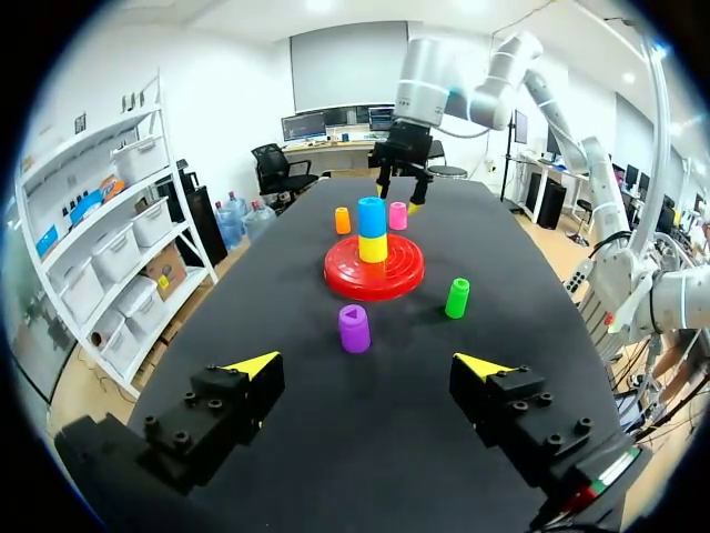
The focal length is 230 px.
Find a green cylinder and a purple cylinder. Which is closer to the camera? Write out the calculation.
Green cylinder: pixel (457, 298), depth ~ 28.8 cm
Purple cylinder: pixel (355, 329), depth ~ 25.4 cm
Compare the depths: 25.4 < 28.8
Answer: purple cylinder
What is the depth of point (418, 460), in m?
0.163
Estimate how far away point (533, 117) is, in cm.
226.0
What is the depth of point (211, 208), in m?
1.686
